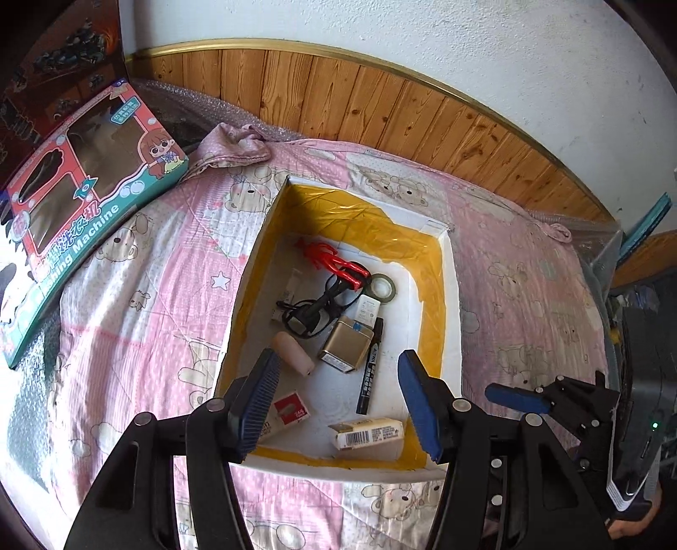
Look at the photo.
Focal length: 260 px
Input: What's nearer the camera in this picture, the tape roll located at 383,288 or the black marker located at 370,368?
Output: black marker
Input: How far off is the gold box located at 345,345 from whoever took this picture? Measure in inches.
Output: 11.6
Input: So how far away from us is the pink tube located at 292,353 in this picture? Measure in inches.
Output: 11.2
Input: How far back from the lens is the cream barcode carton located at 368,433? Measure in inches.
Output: 9.7
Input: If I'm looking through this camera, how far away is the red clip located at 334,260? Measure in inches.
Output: 14.6
